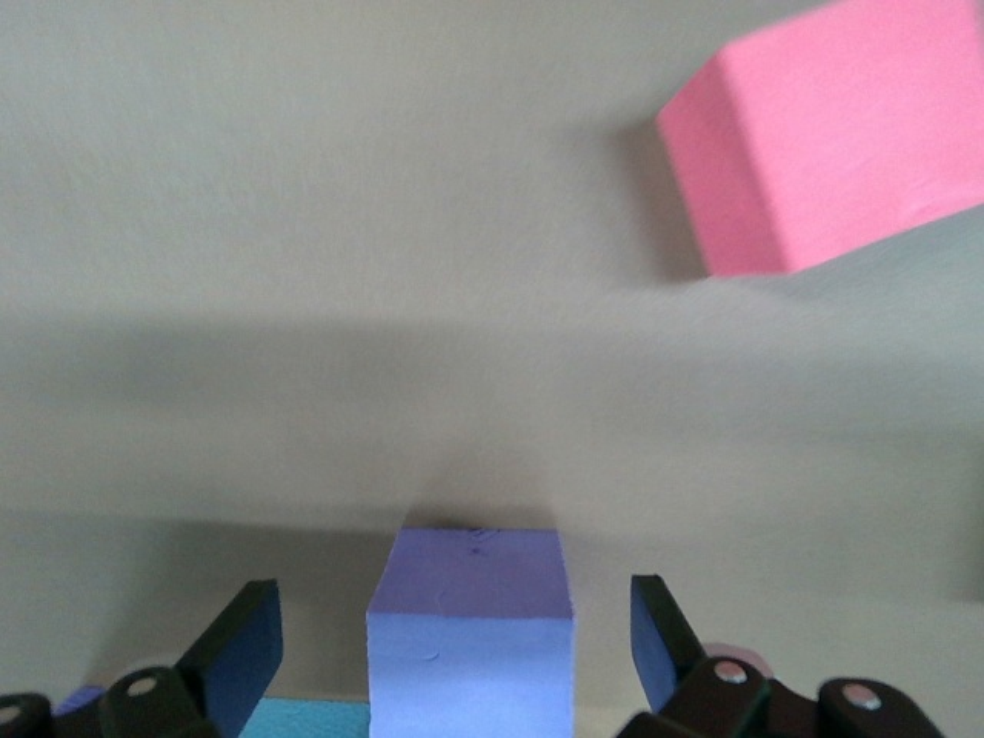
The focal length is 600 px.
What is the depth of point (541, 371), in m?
0.214
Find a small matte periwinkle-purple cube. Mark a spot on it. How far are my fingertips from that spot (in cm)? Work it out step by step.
Where the fingertips would meet: at (456, 588), depth ≈ 16.4 cm
Small matte periwinkle-purple cube: at (469, 618), depth ≈ 15.5 cm
Forward = object depth − fingertip depth = 15.5 − 16.4 = -0.9 cm
Right of the fingertips ≈ 0.4 cm
Down from the fingertips ≈ 0.5 cm
Distance = √(forward² + right² + down²) = √((-0.9)² + 0.4² + 0.5²) = 1.1 cm
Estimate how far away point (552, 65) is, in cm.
19.8
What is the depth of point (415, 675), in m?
0.157
